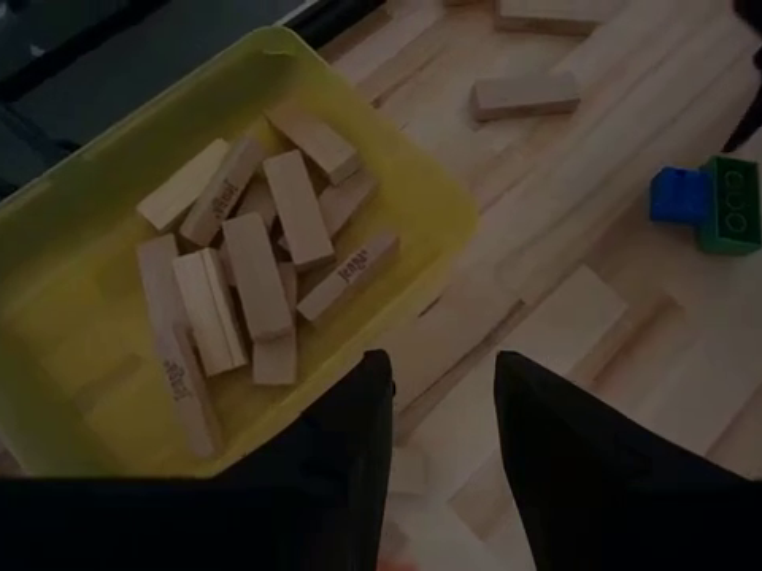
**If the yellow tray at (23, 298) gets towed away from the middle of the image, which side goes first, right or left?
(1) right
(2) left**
(2)

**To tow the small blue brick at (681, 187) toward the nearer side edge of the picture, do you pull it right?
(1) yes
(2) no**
(1)

